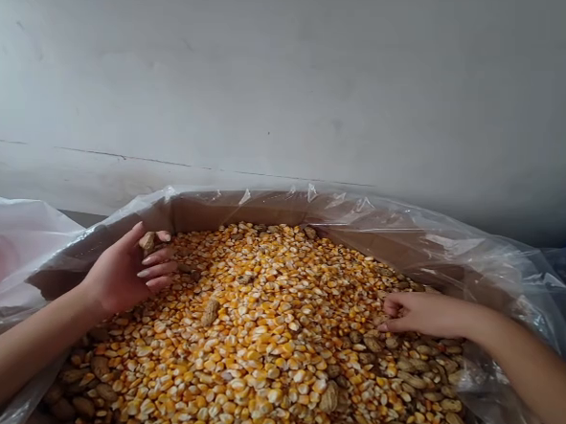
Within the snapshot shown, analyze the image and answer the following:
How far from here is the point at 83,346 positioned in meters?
0.25

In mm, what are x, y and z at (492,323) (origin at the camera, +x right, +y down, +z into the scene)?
(168, 121, 256)

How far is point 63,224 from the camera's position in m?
0.37

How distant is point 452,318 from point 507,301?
0.07 metres

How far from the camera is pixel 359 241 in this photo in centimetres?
44.4

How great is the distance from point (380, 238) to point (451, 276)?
0.10 metres

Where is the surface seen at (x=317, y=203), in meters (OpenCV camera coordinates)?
(0.045, -0.015, 0.430)

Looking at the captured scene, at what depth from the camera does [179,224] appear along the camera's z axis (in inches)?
16.02

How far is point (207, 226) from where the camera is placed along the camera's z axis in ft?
1.43

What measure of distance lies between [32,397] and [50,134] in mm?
417

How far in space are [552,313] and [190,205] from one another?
39.3 centimetres

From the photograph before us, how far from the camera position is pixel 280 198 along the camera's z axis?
0.41m

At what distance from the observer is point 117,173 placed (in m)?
0.45

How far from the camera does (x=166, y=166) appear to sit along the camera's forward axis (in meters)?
0.44

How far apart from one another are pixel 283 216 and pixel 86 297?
27.4cm

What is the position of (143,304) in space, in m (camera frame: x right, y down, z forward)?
(-0.164, 0.144, 0.326)

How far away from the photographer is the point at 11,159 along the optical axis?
0.45m
